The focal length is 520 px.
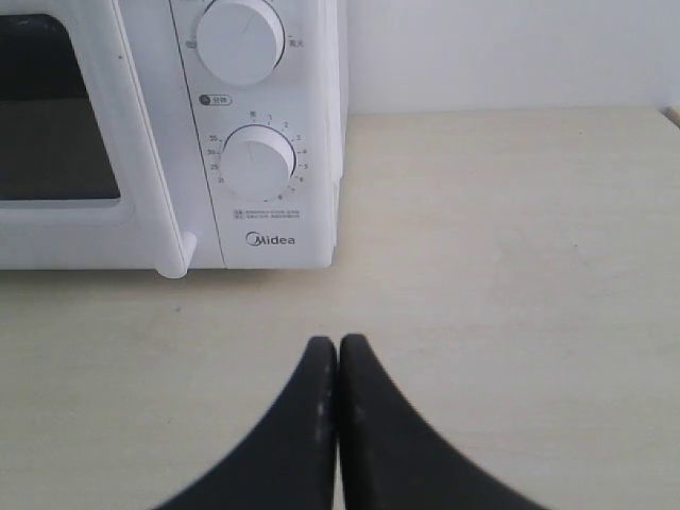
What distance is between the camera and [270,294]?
0.398m

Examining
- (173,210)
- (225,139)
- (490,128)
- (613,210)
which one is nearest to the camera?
(225,139)

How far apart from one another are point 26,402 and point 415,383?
241 millimetres

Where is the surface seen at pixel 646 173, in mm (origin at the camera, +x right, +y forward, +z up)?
(304, 521, 58)

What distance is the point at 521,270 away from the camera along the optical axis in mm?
410

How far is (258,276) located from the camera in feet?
1.365

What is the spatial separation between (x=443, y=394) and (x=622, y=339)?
0.130 m

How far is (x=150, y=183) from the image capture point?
12.48 inches

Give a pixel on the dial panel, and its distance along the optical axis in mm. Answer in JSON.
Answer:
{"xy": [256, 159], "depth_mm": 320}

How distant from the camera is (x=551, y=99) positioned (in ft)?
2.130

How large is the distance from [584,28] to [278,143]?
456 millimetres

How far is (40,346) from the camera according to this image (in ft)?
1.195

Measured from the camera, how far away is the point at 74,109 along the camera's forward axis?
0.327m

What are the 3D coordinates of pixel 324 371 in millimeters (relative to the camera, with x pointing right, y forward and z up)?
(-2, 97, -26)

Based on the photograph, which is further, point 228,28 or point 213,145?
point 213,145

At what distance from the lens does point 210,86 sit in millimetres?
308

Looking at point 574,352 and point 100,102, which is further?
point 574,352

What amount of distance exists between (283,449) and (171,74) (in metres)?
0.278
